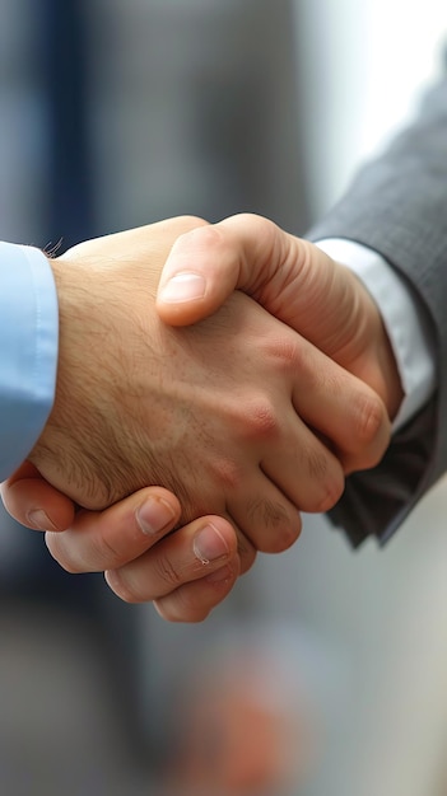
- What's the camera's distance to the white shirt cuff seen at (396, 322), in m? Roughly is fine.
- 0.63 meters
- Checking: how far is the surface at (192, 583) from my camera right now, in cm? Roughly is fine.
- 57 centimeters
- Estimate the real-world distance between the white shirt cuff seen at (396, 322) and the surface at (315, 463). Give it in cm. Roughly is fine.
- 8 centimeters
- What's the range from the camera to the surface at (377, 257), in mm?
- 638 millimeters
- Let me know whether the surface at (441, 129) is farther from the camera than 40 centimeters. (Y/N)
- Y
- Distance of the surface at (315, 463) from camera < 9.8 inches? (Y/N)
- N
